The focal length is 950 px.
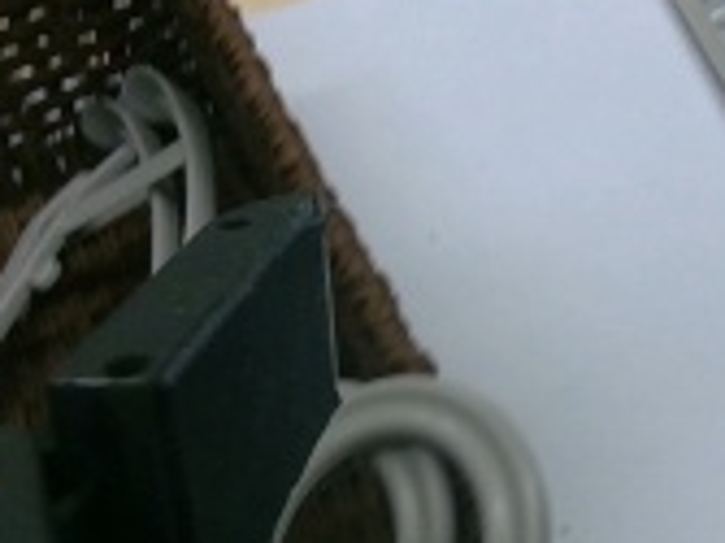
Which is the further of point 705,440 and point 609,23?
point 609,23

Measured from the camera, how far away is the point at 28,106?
0.385 m

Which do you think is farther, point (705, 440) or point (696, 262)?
point (696, 262)

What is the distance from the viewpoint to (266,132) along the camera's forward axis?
243mm

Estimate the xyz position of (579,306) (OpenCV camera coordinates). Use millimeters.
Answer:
(78, 13, 335)

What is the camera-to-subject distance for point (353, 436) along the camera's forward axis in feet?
0.613

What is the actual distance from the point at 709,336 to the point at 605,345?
37 mm

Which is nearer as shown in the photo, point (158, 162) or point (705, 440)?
point (705, 440)

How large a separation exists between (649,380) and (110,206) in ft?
0.634

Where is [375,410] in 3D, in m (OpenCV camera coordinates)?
(0.003, 0.026, 0.186)

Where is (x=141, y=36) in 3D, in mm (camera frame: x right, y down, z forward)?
(-82, -90, 381)

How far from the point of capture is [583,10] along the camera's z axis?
43.3 centimetres

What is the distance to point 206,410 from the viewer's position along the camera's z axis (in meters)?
0.077

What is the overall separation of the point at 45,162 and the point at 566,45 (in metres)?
0.221

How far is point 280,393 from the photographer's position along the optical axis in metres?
0.091

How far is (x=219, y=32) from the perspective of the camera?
264 mm

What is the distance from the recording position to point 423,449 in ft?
0.603

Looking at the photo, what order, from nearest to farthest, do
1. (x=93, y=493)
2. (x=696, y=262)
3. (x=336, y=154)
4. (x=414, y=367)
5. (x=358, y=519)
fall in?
(x=93, y=493), (x=414, y=367), (x=358, y=519), (x=696, y=262), (x=336, y=154)

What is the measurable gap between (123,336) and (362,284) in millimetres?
129

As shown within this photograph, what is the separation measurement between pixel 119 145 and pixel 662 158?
213 millimetres

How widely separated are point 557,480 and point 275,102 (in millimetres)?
147

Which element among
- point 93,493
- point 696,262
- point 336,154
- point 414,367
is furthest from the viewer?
point 336,154

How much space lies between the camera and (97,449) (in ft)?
0.244
